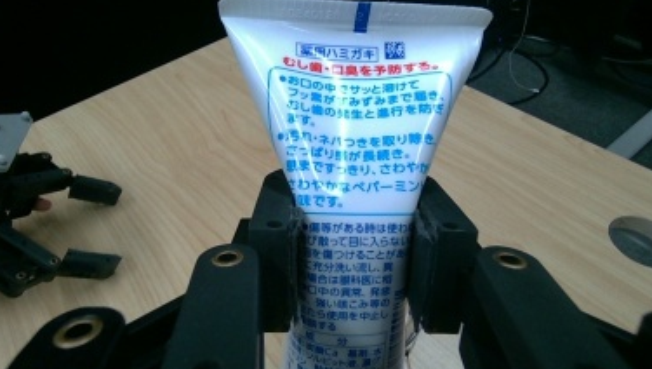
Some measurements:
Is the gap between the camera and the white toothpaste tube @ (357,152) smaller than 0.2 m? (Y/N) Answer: Y
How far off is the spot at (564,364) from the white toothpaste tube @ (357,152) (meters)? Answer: 0.053 m
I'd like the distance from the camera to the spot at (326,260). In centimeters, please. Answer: 8.7 cm
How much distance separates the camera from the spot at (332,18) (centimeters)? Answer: 8.5 cm
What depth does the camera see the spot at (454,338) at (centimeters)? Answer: 26.1 cm
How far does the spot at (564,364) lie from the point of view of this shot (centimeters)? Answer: 5.0 cm
